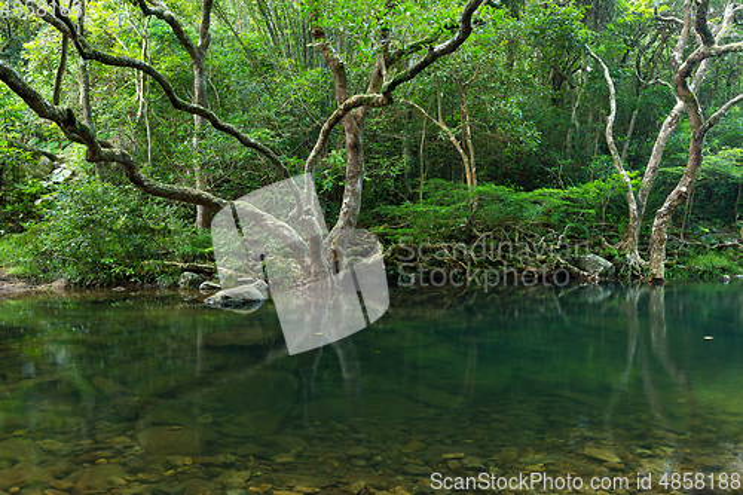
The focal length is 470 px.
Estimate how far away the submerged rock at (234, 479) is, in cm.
228.7
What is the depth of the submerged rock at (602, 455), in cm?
251.0
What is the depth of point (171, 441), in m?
2.662
